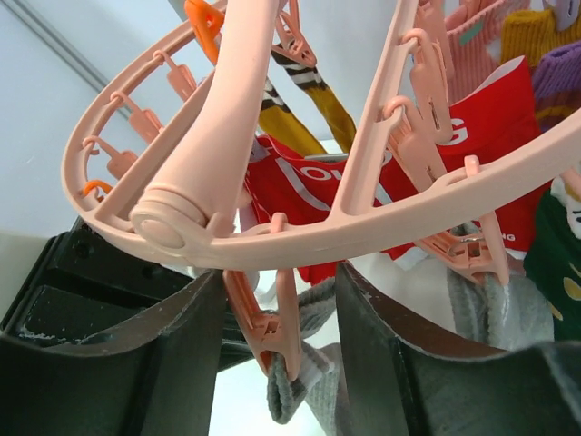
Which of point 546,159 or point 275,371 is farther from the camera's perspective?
point 275,371

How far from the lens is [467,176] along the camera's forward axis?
0.328 feet

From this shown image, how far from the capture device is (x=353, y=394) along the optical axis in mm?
109

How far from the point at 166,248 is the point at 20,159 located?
81.0 centimetres

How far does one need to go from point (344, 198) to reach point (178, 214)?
0.176 feet

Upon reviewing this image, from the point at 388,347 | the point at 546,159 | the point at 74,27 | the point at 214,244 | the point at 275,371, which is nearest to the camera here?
the point at 388,347

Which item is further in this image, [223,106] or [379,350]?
[223,106]

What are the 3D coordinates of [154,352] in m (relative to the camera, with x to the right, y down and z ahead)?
(-0.025, 0.024, 0.065)

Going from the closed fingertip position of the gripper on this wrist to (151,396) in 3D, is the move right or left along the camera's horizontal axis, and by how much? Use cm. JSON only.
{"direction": "left", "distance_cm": 2.1}

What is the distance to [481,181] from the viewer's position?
97mm

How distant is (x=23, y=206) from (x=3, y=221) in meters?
0.04

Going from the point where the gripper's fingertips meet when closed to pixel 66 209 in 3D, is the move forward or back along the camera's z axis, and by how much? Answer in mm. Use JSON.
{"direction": "forward", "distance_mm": 660}

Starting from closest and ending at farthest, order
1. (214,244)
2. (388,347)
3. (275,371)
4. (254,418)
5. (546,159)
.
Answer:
(388,347) → (546,159) → (214,244) → (275,371) → (254,418)

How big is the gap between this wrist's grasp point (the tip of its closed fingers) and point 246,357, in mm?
76

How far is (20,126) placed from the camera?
725 millimetres

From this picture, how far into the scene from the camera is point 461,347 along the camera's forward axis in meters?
0.07

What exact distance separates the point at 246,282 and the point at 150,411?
0.07 m

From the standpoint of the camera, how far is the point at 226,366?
0.20 m

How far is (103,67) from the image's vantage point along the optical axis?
2.588ft

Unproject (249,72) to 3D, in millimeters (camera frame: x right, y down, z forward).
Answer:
(-16, -58, 139)

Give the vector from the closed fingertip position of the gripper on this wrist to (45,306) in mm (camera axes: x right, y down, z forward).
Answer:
(-102, 17, 3)

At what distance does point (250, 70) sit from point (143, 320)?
101 millimetres

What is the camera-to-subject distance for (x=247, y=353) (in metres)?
0.20

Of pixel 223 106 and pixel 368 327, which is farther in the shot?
pixel 223 106

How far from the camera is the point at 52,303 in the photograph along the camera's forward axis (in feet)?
0.51

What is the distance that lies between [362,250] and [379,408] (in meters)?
0.05

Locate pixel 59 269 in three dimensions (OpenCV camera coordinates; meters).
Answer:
(-0.104, 0.022, 0.159)
